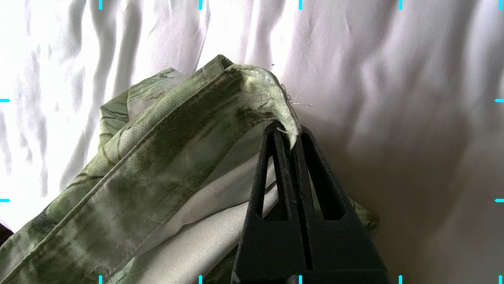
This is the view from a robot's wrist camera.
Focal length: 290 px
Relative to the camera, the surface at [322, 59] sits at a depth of 17.3 cm.
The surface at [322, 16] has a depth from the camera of 16.6 cm.
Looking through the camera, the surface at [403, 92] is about 16.2 cm away.
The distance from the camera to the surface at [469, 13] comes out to 13.9 cm.
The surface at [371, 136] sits 17.6 cm from the camera.
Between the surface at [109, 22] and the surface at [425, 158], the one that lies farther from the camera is the surface at [109, 22].
